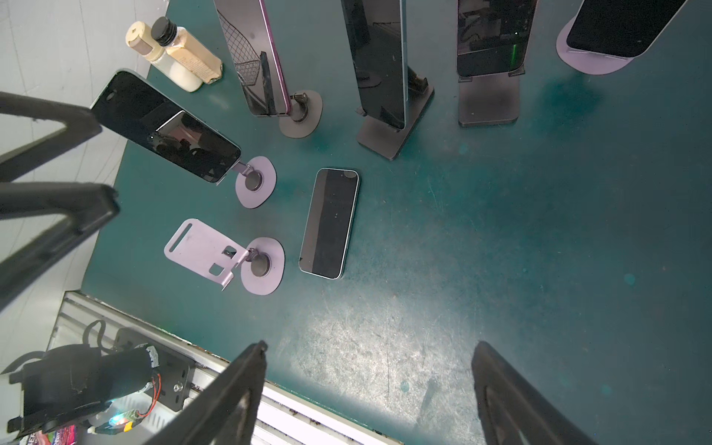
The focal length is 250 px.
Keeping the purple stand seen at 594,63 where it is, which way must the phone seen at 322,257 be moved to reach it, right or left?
Right
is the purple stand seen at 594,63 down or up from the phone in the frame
Up
